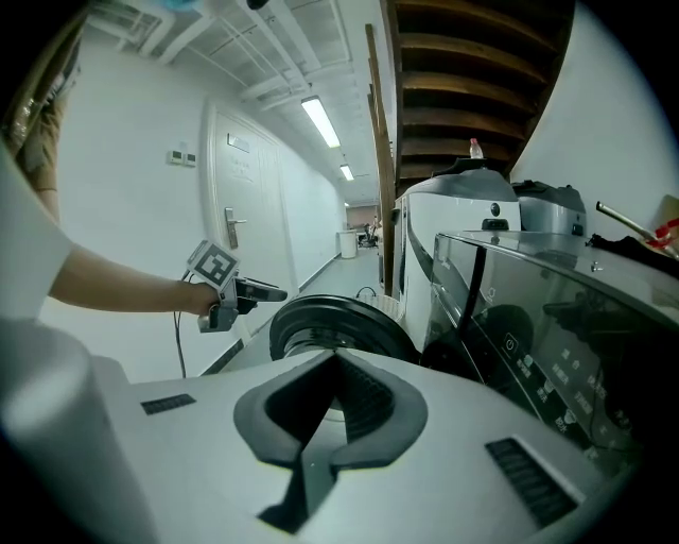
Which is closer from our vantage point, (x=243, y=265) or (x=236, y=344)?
(x=236, y=344)

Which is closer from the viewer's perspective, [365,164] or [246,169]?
[246,169]

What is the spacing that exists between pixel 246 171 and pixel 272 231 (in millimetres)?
690

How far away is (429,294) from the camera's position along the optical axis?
2.075 ft

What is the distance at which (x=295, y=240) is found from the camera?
227.2 cm

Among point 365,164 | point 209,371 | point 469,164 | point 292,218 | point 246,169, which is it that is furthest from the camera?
point 365,164

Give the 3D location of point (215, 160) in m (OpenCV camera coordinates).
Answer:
(-0.957, -0.868, 0.948)

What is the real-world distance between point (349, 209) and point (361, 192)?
58.0cm

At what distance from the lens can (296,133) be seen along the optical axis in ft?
7.026

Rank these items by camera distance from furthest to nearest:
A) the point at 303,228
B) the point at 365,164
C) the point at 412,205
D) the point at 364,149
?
the point at 365,164 → the point at 364,149 → the point at 303,228 → the point at 412,205

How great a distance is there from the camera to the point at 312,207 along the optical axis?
2.842 m

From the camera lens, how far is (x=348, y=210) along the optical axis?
4.466 meters

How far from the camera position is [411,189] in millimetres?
710

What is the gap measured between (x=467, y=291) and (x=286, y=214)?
2.186 meters

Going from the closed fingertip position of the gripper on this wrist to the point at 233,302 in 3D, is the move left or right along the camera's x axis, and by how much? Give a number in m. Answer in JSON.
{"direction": "left", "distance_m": 0.169}

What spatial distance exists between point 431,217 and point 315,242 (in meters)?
2.537

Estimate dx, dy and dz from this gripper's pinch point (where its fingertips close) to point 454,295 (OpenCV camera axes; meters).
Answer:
(0.192, -0.013, 0.112)

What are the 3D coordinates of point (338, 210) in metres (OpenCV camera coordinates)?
(0.060, -1.695, 4.410)

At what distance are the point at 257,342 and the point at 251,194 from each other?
140.9 cm

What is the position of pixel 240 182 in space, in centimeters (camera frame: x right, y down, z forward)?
(-88.5, -81.1, 124.1)

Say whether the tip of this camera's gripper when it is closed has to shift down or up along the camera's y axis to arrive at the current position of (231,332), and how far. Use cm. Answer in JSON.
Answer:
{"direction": "down", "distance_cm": 45.3}

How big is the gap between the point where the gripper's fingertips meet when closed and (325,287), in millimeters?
2327

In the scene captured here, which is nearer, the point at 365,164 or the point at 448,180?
the point at 448,180

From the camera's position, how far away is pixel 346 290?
2.204 m

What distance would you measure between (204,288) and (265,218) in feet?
5.290

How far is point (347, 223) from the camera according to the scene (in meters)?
4.560

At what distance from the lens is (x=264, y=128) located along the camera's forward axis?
143.6cm
